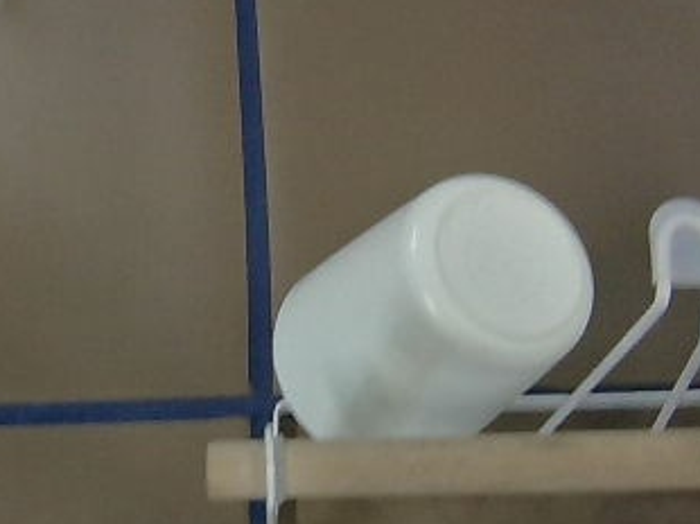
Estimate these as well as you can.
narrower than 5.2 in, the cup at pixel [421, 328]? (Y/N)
Y

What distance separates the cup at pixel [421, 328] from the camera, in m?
~0.271 m

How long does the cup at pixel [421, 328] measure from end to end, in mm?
~97 mm

